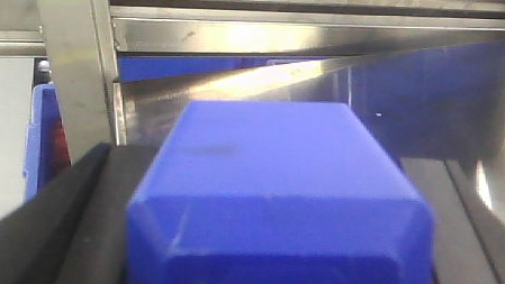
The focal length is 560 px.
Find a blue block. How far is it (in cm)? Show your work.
Pixel: (279, 231)
Edges: (128, 234), (432, 234)
Size in the image = 432 − 128 = 304 px
True size ≈ 4.1 cm
Distance = focal length × true size / size in the image = 560 × 4.1 / 304 = 7.6 cm
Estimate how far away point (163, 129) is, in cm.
52.4
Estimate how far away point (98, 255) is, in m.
0.083
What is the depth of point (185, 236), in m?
0.071
